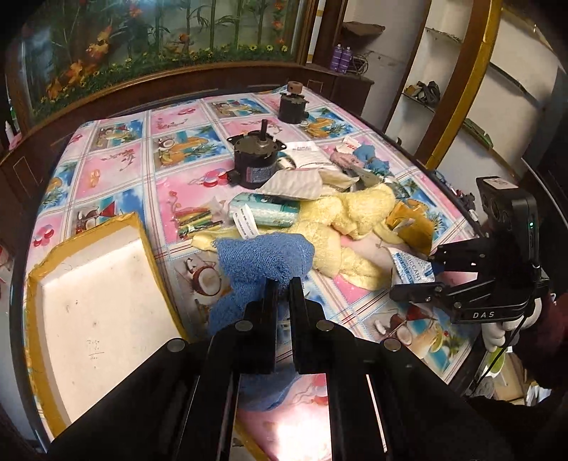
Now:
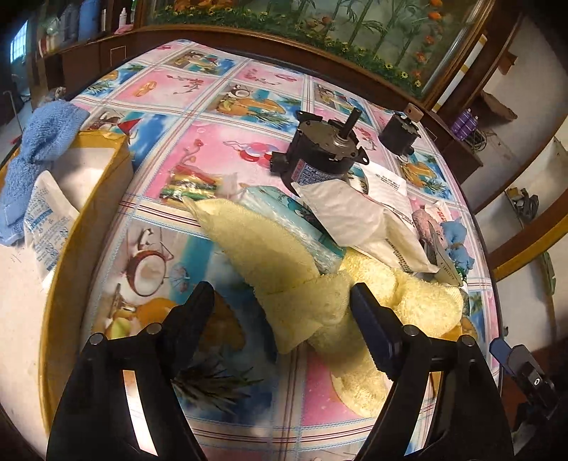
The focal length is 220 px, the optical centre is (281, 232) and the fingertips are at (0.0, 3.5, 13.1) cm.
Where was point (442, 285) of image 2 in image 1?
[371, 187]
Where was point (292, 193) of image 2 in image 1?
[253, 190]
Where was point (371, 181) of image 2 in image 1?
[292, 155]
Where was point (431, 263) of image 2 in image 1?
[353, 177]
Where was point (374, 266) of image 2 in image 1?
[324, 200]
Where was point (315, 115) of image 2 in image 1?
[238, 135]
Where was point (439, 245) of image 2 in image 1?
[356, 167]
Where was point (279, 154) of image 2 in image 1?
[231, 171]
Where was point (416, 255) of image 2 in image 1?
[343, 179]
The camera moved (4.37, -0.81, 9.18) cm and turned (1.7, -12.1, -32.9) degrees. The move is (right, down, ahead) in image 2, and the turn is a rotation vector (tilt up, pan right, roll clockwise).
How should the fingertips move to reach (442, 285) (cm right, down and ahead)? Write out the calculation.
In image 1: (371, 187)
Lens distortion: too large to triangulate
Estimated depth ≈ 15.0 cm
Right of the camera ≈ 14.1 cm
Down from the camera ≈ 4.7 cm
Offset = (right, down, depth) - fingertips = (14.1, 4.7, 15.0) - (0.0, 3.5, 13.1) = (14.1, 1.2, 1.9) cm
Is that point where the fingertips would close? no
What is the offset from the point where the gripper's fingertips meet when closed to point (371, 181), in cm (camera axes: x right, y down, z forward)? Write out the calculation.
In image 1: (292, 155)
Lens distortion: small
Corrected for the turn = (292, 155) rotated by (-1.7, 12.1, 32.9) degrees = (378, 190)
Parallax in y = 190 - 181 = 9 px, too small to triangulate
Estimated depth ≈ 19.4 cm
Right of the camera ≈ 8.6 cm
Down from the camera ≈ -4.8 cm
Offset = (right, down, depth) - fingertips = (8.6, -4.8, 19.4) - (0.0, 3.5, 13.1) = (8.6, -8.3, 6.3) cm
Is that point where the fingertips would close? no
